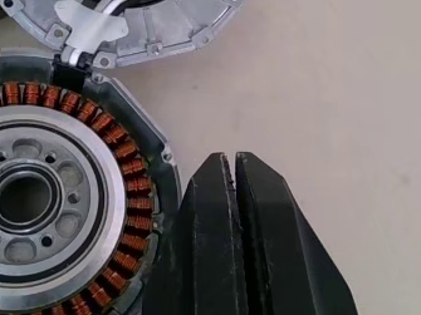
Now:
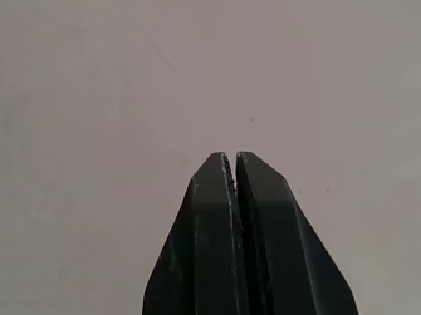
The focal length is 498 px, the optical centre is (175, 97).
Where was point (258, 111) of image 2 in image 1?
out of view
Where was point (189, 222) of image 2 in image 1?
on the gripper
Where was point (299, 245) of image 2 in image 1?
on the gripper
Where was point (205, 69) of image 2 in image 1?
out of view
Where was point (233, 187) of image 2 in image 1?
on the gripper
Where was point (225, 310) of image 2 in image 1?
on the gripper
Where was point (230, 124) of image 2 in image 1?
out of view
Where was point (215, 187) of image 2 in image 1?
on the gripper
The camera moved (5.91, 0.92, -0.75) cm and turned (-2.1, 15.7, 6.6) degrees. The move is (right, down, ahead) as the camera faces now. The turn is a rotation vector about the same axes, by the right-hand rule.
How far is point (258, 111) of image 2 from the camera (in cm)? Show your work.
Same point in image 1: out of view, so can't triangulate
Depth ≈ 27.1 cm
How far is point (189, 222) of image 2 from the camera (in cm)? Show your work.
Same point in image 1: it moves with the camera, so can't triangulate
Depth ≈ 7.6 cm
